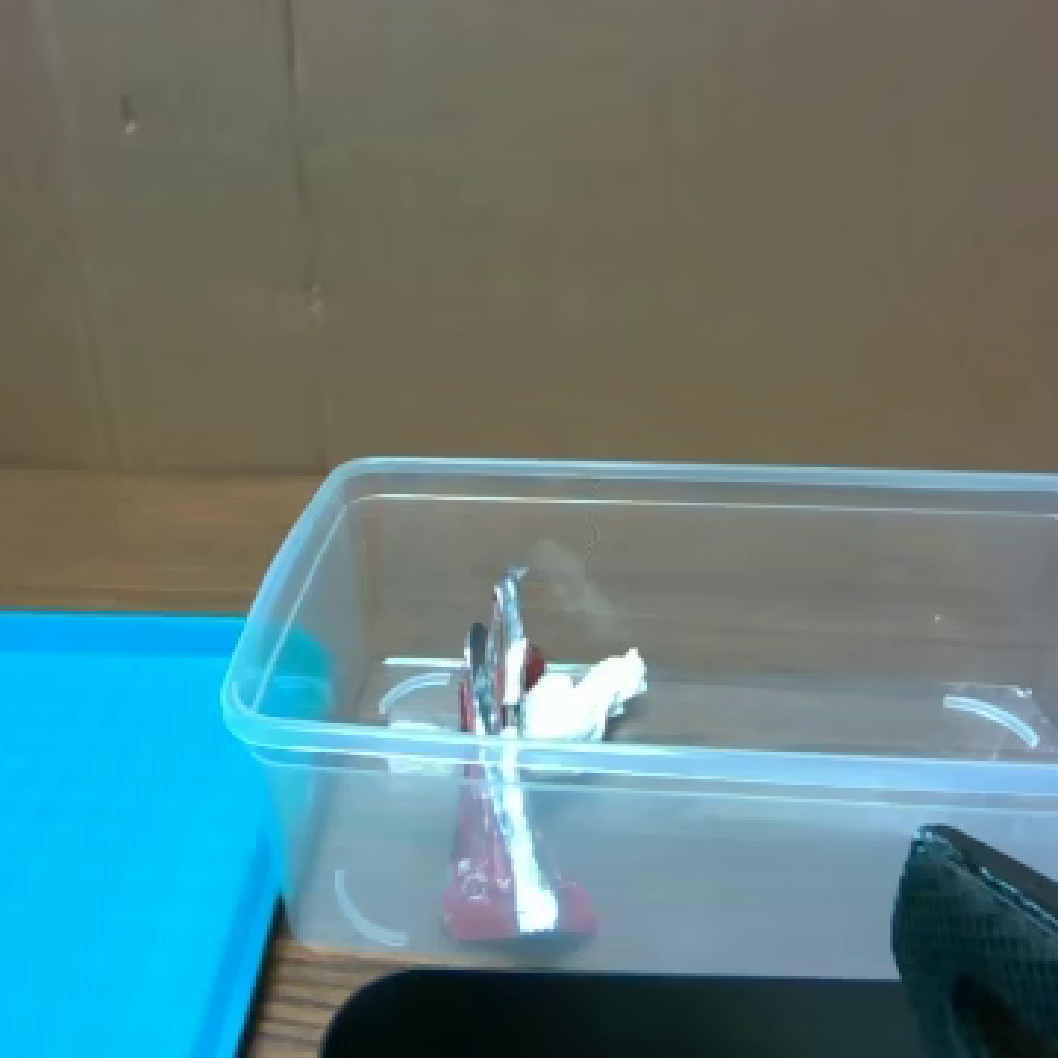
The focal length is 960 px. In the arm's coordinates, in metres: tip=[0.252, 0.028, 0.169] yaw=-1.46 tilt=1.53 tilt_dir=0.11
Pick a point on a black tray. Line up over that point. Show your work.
Black tray: pixel (445, 985)
Going straight down, the gripper lands: below the picture
Gap right in the picture ≈ 0.000 m
Gap up in the picture ≈ 0.096 m
Picture right, in the arm's axes = (cos(yaw), sin(yaw)) = (cos(-1.46), sin(-1.46)) = (0.111, -0.994)
Picture up, in the arm's axes = (-sin(yaw), cos(yaw)) = (0.994, 0.111)
Move = gap right × picture right + gap up × picture up = 0.000 × (0.111, -0.994) + 0.096 × (0.994, 0.111) = (0.095, 0.011) m
Goal = tip + move = (0.252, 0.028) + (0.095, 0.011) = (0.347, 0.039) m
Length of the move = √(0.095² + 0.011²) = 0.096 m
Lined up to begin with (within 0.02 m)? 0.096 ≥ 0.02, so no
